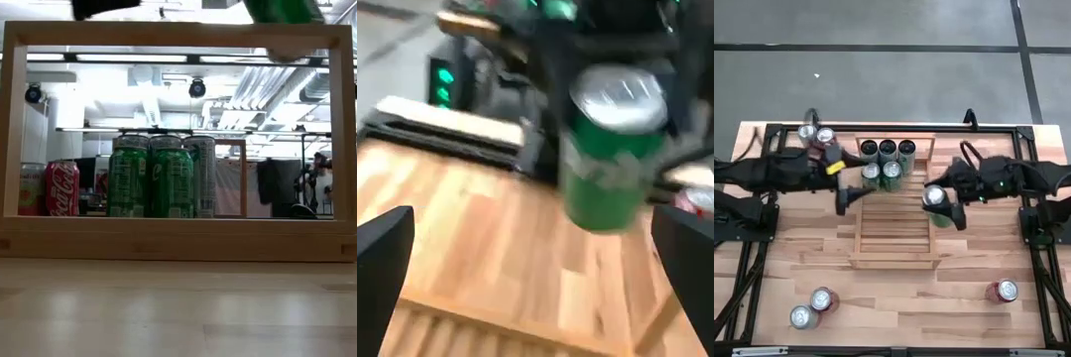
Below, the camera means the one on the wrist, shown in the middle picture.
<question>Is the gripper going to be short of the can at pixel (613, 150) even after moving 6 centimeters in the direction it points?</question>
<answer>yes</answer>
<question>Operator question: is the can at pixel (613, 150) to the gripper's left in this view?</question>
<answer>no</answer>
